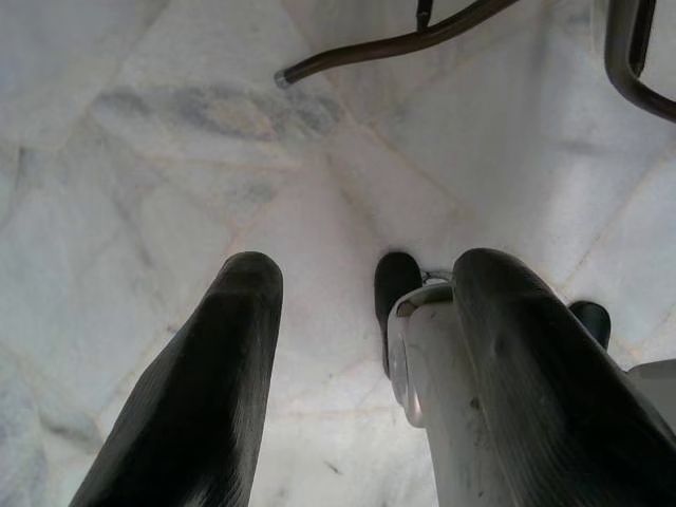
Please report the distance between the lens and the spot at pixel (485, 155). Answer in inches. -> approximately 24.6 inches
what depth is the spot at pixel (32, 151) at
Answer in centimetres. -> approximately 66.9 centimetres
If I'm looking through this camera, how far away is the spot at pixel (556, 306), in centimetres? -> approximately 7.5 centimetres
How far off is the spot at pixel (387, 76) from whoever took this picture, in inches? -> approximately 24.7 inches
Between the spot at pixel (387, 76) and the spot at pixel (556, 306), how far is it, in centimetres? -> approximately 61.4 centimetres
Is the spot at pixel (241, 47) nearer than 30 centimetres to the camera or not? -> nope
